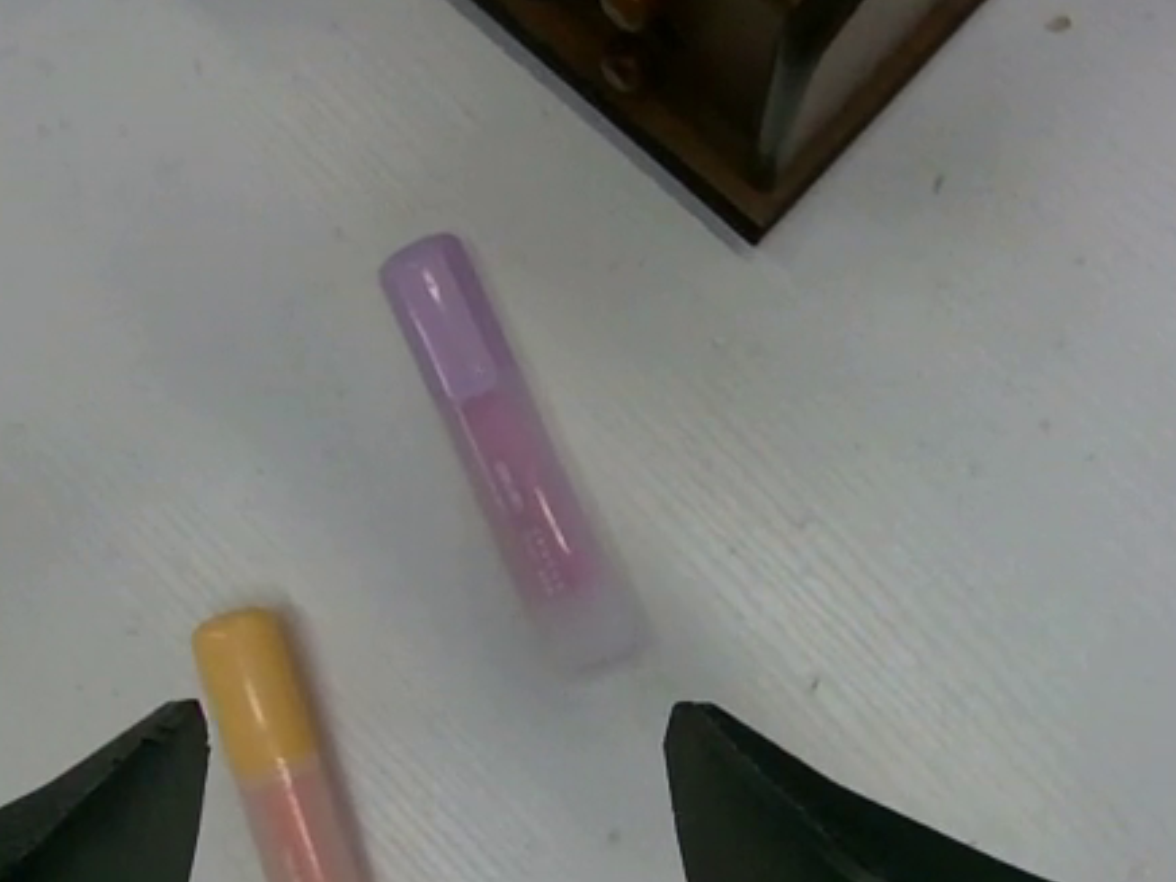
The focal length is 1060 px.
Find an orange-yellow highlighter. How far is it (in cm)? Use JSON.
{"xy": [246, 662], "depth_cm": 27.7}
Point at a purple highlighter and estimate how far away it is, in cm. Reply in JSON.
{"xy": [575, 594], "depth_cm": 27.7}
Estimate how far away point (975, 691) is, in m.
0.26
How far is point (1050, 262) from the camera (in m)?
0.26
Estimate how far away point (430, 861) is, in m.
0.28
